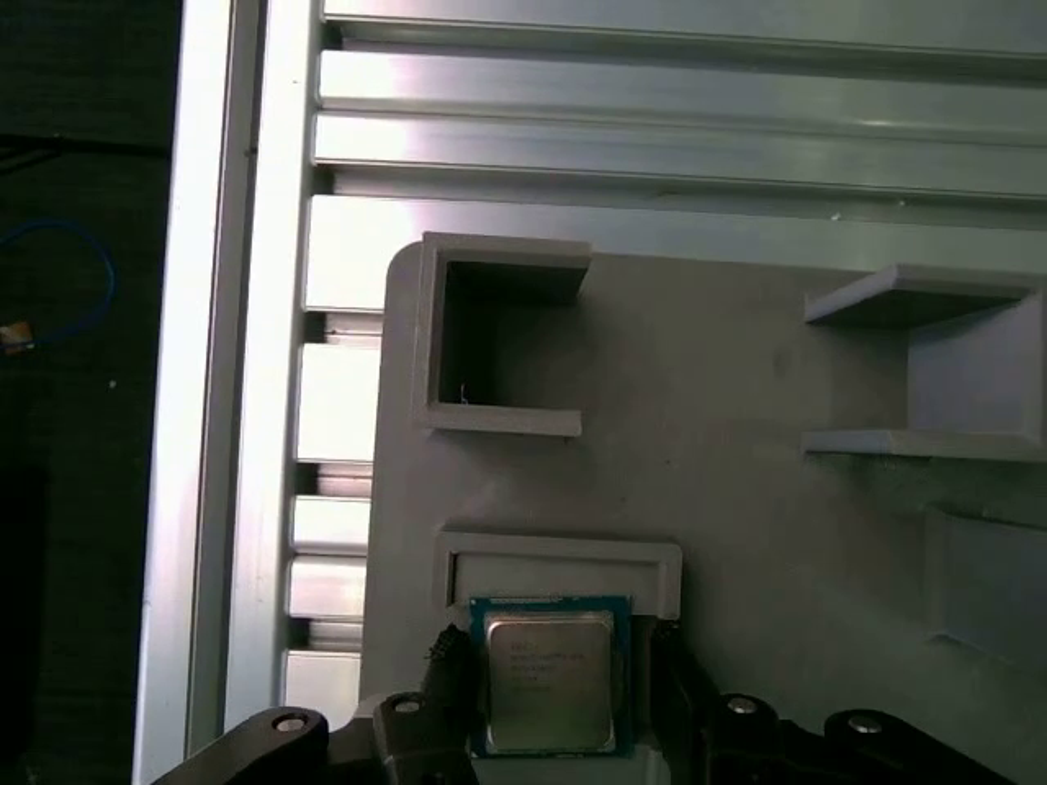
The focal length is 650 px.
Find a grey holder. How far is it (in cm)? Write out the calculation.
Location: (972, 327)
Edges: (922, 455), (930, 269)
Span in the image = √((930 - 922)² + (455 - 269)²) = 186 px
Real span ≈ 3.8 cm
Distance from the camera = focal length × real span / span in the image = 650 × 3.8 / 186 = 13.3 cm
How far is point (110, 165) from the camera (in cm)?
105.0
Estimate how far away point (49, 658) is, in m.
1.00
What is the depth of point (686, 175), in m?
0.18
